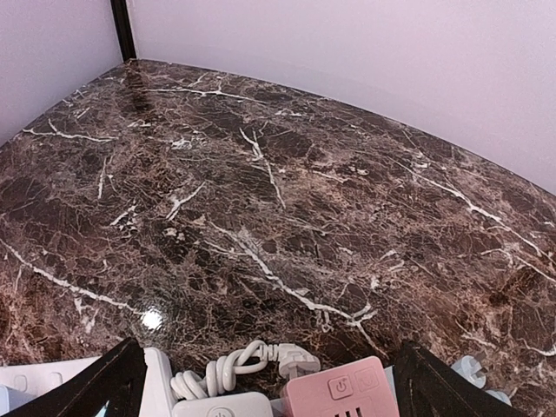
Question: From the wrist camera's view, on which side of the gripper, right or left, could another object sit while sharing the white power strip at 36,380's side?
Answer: left

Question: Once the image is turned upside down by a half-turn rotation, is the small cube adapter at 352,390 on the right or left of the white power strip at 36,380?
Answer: left

